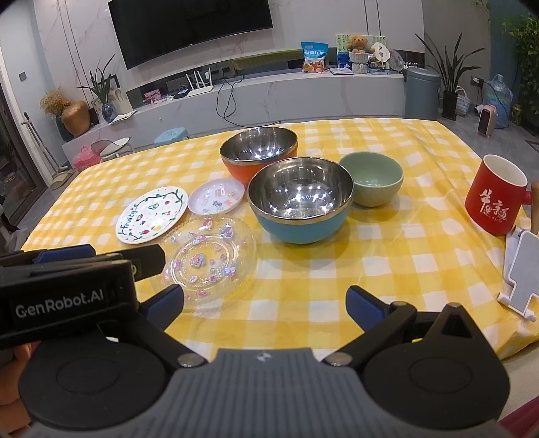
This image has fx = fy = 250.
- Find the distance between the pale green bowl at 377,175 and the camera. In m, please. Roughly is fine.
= 0.36
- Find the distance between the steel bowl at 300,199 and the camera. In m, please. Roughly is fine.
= 0.33
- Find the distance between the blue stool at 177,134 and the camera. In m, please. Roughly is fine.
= 1.48
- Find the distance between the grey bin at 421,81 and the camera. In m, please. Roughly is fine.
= 1.16
